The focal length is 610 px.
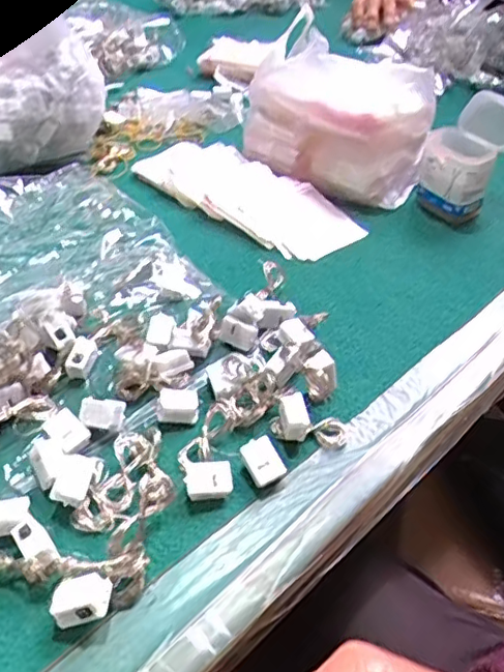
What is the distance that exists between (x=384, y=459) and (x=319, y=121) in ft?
1.164

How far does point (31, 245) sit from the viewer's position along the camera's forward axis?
1.723 feet

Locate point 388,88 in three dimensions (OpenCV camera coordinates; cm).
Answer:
(13.0, -23.6, 57.0)

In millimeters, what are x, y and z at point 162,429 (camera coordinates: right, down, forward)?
(-60, 62, 410)

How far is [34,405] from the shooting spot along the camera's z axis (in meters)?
0.411

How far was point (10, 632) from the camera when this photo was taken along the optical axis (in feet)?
1.050

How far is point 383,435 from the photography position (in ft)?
1.343

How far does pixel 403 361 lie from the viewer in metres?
0.459

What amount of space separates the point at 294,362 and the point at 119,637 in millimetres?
198

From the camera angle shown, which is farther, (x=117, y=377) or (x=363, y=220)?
(x=363, y=220)

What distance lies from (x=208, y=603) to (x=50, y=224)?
0.354 metres

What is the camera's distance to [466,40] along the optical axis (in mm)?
838

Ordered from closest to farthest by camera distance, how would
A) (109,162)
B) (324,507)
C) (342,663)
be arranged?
1. (342,663)
2. (324,507)
3. (109,162)

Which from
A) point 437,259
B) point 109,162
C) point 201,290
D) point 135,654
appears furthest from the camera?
point 109,162

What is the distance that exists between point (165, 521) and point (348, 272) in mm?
274

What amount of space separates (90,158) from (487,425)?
61.5 cm

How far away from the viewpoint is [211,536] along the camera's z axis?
356 millimetres

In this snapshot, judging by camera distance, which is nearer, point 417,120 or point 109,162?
point 417,120

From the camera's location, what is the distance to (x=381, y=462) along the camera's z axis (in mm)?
394

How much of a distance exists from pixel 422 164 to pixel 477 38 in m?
0.374

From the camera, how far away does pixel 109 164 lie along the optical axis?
67.4cm

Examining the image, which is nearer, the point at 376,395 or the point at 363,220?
the point at 376,395

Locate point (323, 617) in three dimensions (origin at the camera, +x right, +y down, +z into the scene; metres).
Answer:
(0.060, 0.238, 0.518)
